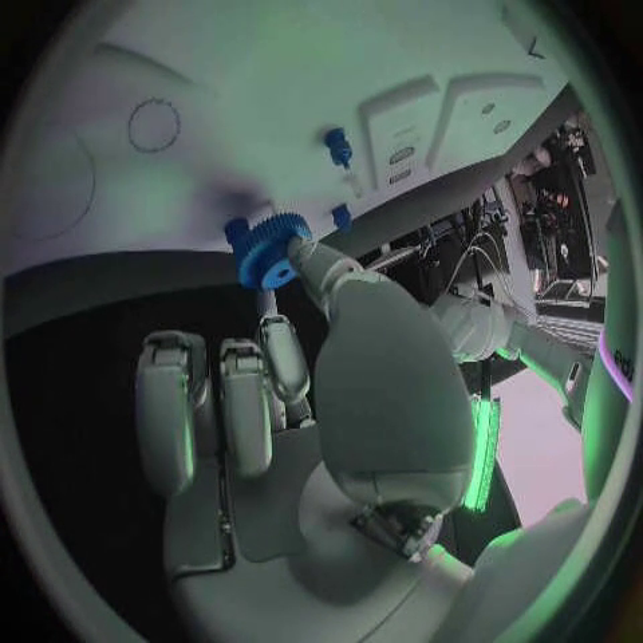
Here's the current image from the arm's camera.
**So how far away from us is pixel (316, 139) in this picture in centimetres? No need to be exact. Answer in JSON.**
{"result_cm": 10}

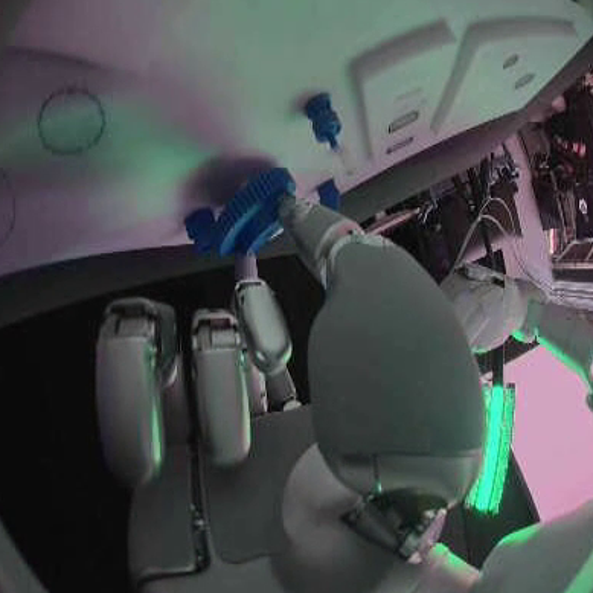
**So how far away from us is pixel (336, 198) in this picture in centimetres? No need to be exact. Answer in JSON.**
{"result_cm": 19}

